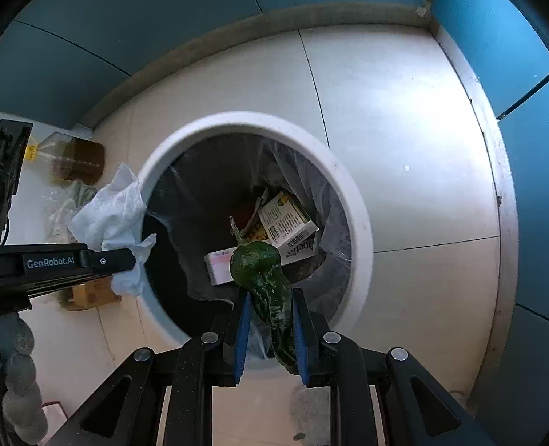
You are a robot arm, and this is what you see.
Input: Along the viewing direction, how far away is the point at (x=106, y=317)?
A. 0.57 metres
B. 1.91 metres
C. 1.04 metres
Output: A
Input: What's the as-the-crow-flies distance from the point at (x=424, y=132) to the point at (x=355, y=165)?
A. 0.04 metres
B. 0.02 metres
C. 0.16 metres
D. 0.08 metres
Output: C
Input: Looking at this photo, what's the depth of the point at (x=315, y=107)?
A. 0.26 metres
B. 0.39 metres
Output: B
Input: What distance separates the point at (x=355, y=165) from the camera?
A. 1.27 metres
B. 0.37 metres
C. 0.20 metres
D. 0.69 metres
Output: B
Input: How far is the point at (x=232, y=58) from me, looking through this camera?
A. 0.44 metres
B. 0.10 metres
C. 0.21 metres
Output: A
Input: Please tell me the depth of the point at (x=421, y=167) as seen from the camera.
A. 0.68 metres
B. 1.38 metres
C. 0.34 metres
Output: C
